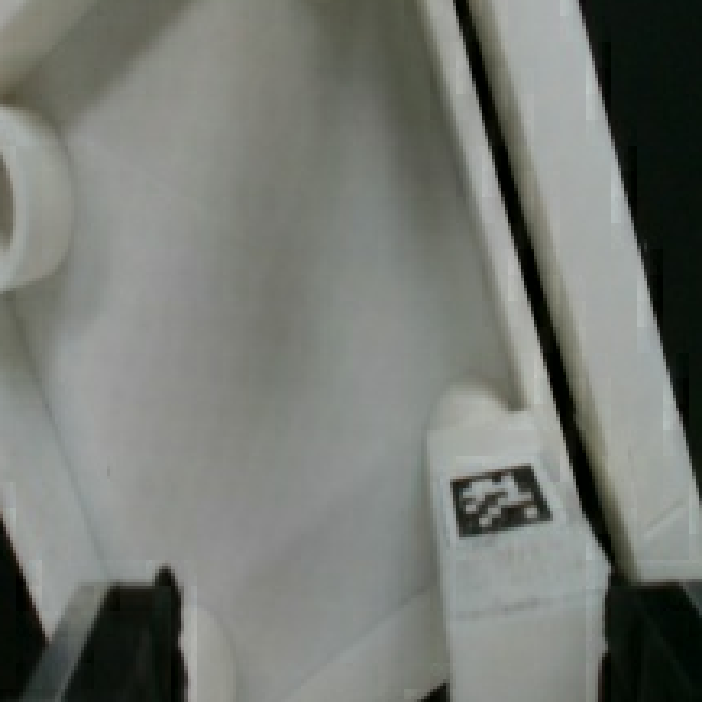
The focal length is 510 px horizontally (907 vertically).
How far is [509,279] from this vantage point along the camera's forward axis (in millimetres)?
148

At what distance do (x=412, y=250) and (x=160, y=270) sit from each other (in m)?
0.090

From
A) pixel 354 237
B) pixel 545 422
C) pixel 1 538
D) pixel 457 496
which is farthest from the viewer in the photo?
pixel 1 538

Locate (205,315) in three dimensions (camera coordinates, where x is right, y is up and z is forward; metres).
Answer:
(-0.052, 0.007, 0.184)

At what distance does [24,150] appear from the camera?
0.528 ft

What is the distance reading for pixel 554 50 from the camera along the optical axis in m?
0.139

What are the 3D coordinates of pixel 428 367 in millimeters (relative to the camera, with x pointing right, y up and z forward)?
(27, -3, 179)

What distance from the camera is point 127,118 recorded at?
17.7 cm

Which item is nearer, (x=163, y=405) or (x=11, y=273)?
(x=11, y=273)

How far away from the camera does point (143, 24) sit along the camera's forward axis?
6.80 inches

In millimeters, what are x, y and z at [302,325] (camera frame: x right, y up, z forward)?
(-17, 5, 181)

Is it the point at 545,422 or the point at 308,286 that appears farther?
the point at 308,286

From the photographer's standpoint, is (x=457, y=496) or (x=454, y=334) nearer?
(x=457, y=496)

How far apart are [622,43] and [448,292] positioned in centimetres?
7.0

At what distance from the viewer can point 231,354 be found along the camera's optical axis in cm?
18.5

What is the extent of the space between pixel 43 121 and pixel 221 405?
0.081 m

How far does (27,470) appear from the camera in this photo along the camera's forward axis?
0.178 metres

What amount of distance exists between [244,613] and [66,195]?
0.347ft

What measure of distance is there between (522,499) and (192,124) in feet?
0.415

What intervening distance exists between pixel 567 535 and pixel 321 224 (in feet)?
0.325

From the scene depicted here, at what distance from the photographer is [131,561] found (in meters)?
0.199

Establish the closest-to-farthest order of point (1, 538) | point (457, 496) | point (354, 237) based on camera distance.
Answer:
1. point (457, 496)
2. point (354, 237)
3. point (1, 538)

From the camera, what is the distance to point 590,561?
0.102m
